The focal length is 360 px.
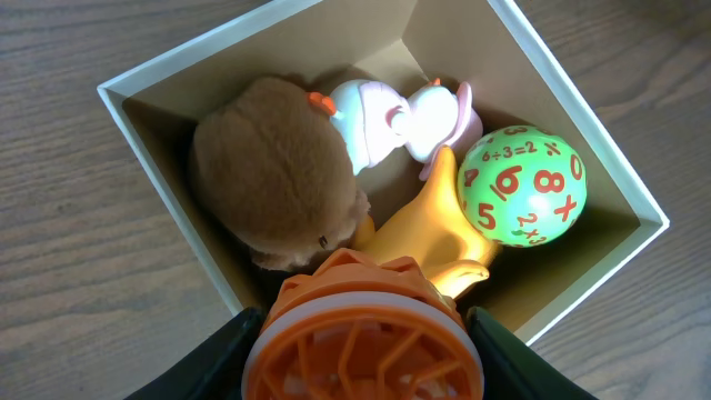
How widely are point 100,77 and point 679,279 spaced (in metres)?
0.45

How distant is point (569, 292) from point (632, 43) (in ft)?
0.87

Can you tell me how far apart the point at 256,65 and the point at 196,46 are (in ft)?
0.12

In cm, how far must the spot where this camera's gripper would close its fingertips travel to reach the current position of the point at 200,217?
10.6

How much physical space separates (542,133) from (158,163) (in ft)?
0.59

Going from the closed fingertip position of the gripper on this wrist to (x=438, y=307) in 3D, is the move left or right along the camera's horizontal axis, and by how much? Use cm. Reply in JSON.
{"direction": "right", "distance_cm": 1.8}

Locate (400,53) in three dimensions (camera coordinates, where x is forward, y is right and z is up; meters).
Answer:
(0.273, 0.032, 0.111)

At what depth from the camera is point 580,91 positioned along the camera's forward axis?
0.29 m

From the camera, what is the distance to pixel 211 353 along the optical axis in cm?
7.0

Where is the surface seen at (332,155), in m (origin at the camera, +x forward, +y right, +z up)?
(0.186, -0.013, 0.023)

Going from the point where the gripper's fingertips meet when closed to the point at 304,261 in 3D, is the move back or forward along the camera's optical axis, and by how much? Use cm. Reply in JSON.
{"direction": "forward", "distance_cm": 9.3}

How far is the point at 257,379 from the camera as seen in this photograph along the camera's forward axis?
7.3cm

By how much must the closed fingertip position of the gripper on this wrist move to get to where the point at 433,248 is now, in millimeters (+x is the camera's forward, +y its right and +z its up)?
(100, 42, 8)

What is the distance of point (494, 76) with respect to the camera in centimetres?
20.8

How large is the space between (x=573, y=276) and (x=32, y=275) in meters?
0.31

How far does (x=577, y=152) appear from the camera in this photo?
0.608ft

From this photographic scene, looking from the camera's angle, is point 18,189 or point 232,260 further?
point 18,189

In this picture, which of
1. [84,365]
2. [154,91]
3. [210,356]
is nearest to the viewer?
[210,356]

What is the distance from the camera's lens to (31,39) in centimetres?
24.0

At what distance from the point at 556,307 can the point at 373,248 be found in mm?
95

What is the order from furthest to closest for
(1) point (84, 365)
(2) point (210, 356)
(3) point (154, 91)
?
1. (1) point (84, 365)
2. (3) point (154, 91)
3. (2) point (210, 356)

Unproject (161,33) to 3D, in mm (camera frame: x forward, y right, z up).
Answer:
(253, -139, 118)

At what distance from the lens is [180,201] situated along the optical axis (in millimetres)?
150

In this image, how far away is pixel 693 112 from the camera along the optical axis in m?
0.30

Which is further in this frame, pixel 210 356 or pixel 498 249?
pixel 498 249

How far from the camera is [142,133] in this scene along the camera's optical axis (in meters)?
0.16
